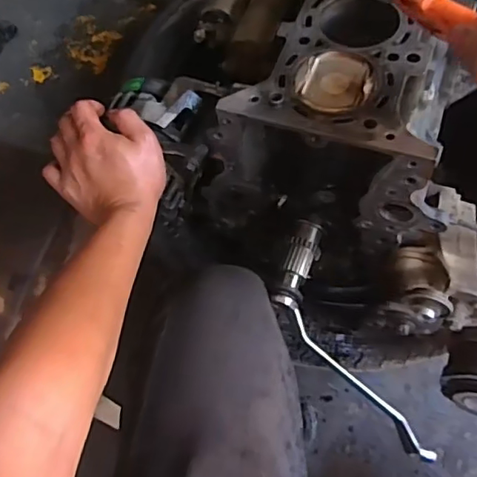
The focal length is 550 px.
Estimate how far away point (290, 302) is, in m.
0.59
